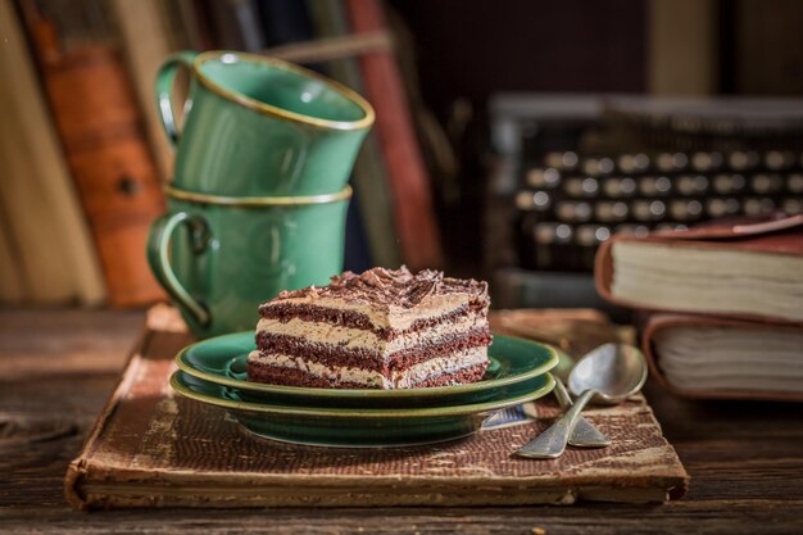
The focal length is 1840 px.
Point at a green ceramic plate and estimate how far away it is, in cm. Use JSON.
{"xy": [240, 345], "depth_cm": 81.9}
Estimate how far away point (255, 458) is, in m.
0.73
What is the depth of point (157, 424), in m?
0.78
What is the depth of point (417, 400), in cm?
73.0
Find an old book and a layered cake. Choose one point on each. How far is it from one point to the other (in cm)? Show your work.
Old book: pixel (305, 476), depth ≈ 71.2 cm
Layered cake: pixel (376, 331), depth ≈ 74.2 cm
Gap across the image ≈ 6.1 cm
Depth gap = 74.2 - 71.2 = 3.0 cm
Straight-line distance = sqrt(gap across the image^2 + depth gap^2) = sqrt(6.1^2 + 3.0^2) = 6.8 cm
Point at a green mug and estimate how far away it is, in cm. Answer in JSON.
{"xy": [261, 126], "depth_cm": 89.2}
